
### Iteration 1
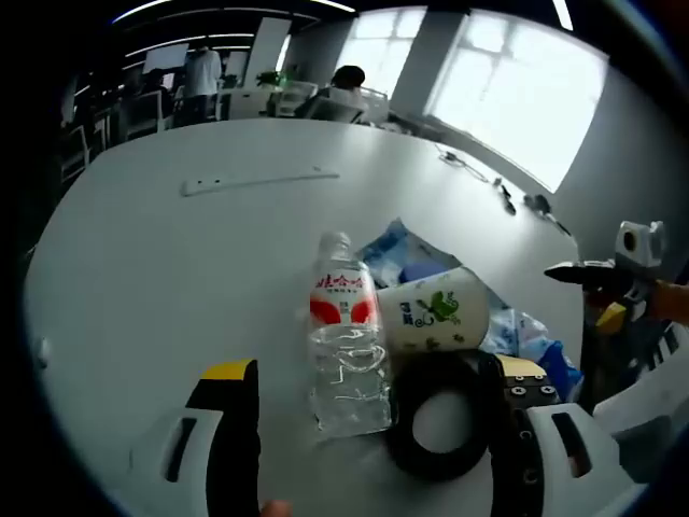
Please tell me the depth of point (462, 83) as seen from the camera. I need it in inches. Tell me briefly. About 69.7 inches.
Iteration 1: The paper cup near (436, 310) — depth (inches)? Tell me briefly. 6.2 inches.

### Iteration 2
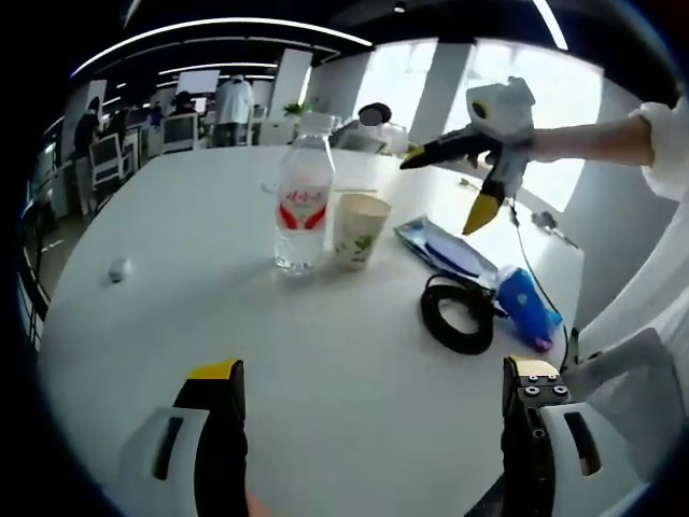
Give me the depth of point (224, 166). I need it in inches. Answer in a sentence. Its depth is about 21.2 inches.
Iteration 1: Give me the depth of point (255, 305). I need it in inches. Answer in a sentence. It's roughly 7.2 inches from the lens.
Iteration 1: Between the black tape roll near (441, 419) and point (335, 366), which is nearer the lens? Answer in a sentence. Point (335, 366) is in front.

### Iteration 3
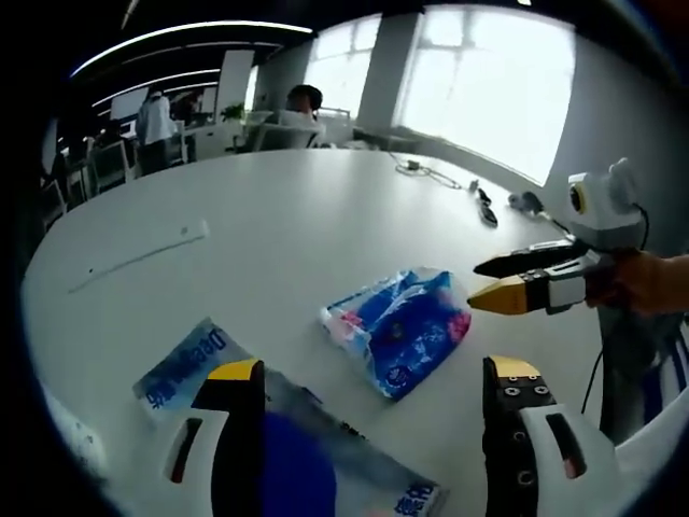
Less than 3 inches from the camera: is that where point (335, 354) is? No
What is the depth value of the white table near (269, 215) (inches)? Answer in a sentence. Its depth is about 13.9 inches.
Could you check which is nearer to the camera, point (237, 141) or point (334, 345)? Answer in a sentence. Pretty sure it's point (334, 345).
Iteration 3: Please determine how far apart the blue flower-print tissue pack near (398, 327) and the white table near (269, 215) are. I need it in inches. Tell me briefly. About 11.2 inches, straight-line.
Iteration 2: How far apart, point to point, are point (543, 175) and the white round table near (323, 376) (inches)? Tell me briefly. Approximately 101.1 inches.

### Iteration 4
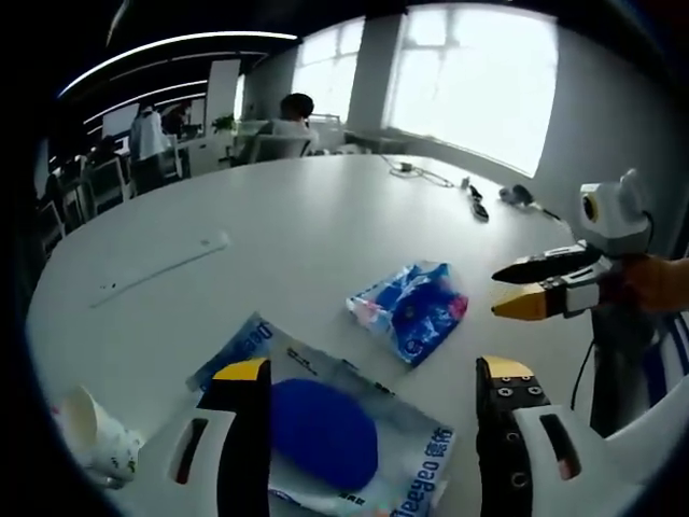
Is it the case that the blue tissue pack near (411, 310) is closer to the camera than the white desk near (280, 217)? Yes
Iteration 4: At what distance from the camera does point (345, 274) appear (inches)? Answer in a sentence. It's about 12.3 inches away.
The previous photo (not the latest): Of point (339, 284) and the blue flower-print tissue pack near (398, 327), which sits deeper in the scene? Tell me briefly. Farther: point (339, 284)

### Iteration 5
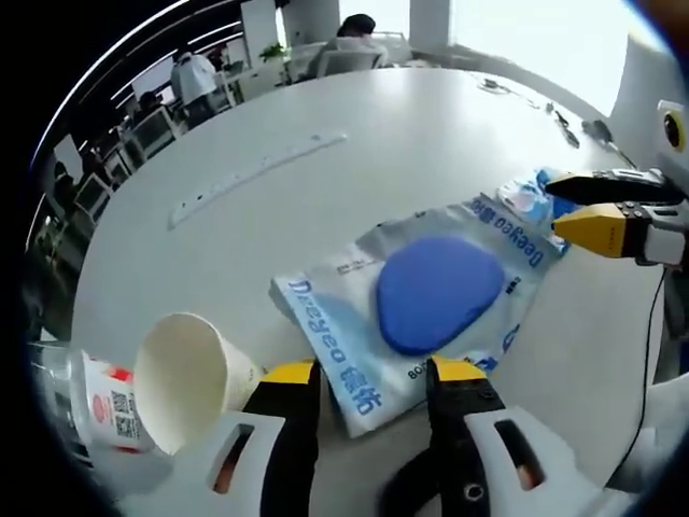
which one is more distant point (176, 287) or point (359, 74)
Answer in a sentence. Point (359, 74) lies farther out.
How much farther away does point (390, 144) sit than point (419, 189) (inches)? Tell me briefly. Something like 2.2 inches.
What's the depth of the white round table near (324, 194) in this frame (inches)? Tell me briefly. Roughly 9.3 inches from the viewpoint.
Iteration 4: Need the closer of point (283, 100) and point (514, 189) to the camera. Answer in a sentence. It's point (514, 189).
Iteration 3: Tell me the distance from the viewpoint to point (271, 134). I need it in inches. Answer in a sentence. Its depth is about 42.1 inches.
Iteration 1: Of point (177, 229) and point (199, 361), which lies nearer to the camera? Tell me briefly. Closer: point (199, 361)
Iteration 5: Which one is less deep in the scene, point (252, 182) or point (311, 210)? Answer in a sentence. That would be point (311, 210).
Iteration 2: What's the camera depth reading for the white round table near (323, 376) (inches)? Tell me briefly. Looks like 6.8 inches.
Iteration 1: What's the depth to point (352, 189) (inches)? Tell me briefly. 15.8 inches or so.
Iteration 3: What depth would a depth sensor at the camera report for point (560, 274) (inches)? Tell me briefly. Looks like 4.9 inches.
